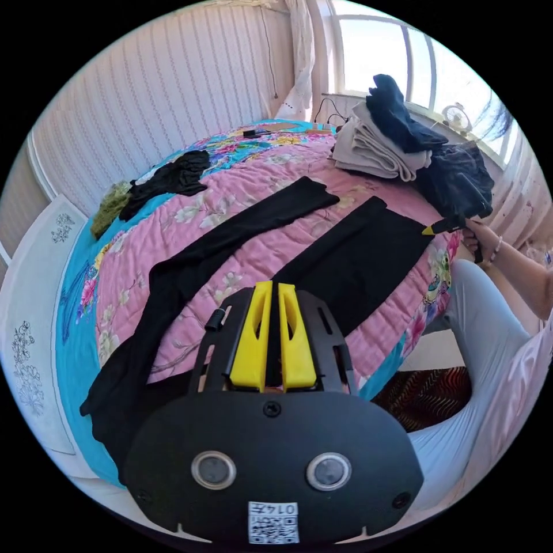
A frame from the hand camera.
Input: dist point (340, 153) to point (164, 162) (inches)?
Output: 60.2in
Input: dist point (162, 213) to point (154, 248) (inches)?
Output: 8.4in
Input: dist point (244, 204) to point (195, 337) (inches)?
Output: 16.2in
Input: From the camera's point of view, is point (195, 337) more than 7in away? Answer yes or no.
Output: yes
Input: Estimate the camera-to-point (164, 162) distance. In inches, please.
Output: 40.2in
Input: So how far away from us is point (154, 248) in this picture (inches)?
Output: 16.6in
